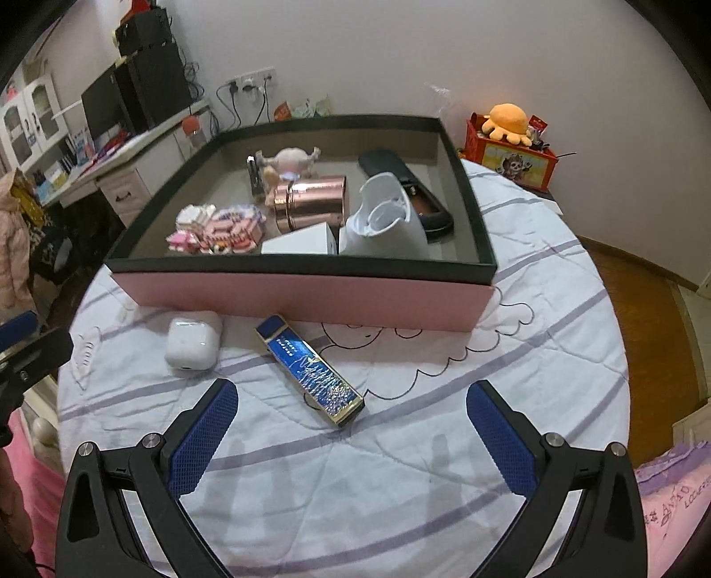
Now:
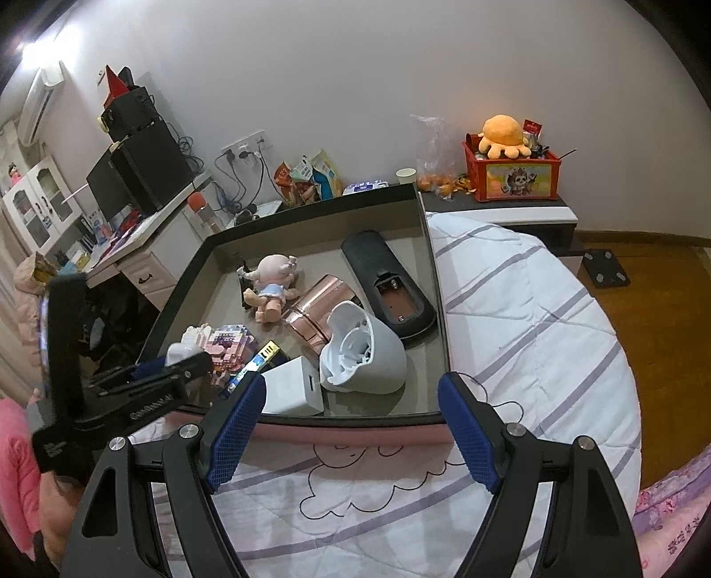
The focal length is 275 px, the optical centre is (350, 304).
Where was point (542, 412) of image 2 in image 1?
[549, 320]
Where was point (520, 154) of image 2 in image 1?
[521, 142]
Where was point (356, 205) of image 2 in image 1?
[378, 125]
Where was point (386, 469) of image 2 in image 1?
[406, 350]
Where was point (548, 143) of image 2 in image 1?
[548, 141]
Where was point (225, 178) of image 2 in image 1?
[223, 109]
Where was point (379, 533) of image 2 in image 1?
[400, 425]
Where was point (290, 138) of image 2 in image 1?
[298, 80]
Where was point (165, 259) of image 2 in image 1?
[147, 179]
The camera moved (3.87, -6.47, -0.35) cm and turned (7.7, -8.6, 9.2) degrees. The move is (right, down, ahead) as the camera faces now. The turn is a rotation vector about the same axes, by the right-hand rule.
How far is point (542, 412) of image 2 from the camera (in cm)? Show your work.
In image 1: (549, 320)
Lens distortion: too large to triangulate
Depth ≈ 13.7 cm
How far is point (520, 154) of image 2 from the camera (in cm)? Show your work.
In image 1: (521, 142)
Lens distortion: too large to triangulate
Depth ≈ 66.9 cm
